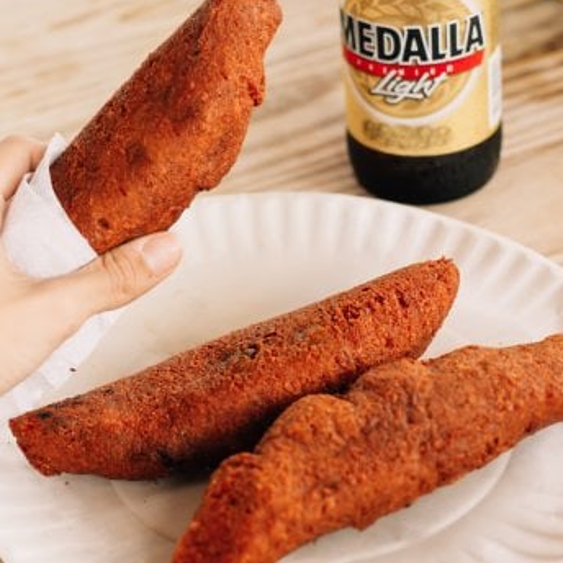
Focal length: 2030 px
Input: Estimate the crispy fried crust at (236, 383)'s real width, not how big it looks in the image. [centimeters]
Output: 3.9
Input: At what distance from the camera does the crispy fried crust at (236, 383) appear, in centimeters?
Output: 74.1
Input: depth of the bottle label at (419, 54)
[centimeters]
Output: 82.7
